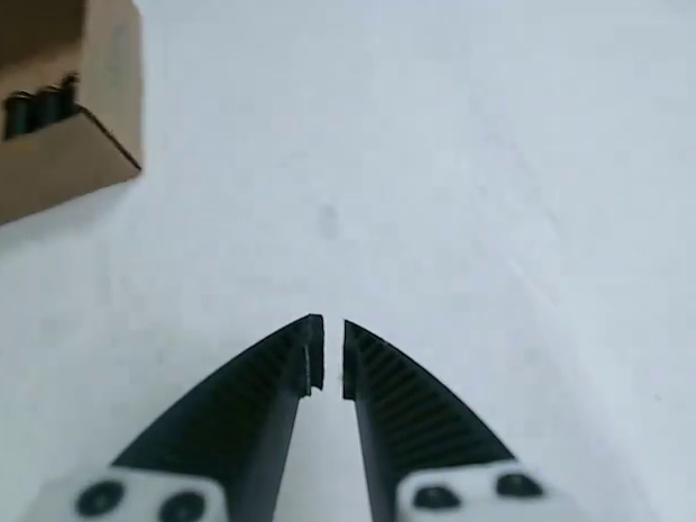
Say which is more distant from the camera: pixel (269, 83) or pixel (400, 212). Pixel (269, 83).
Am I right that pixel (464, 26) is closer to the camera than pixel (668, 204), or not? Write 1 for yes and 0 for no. 0
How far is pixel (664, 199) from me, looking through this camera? 20.5 cm.
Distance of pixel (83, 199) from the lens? 28.7 cm.
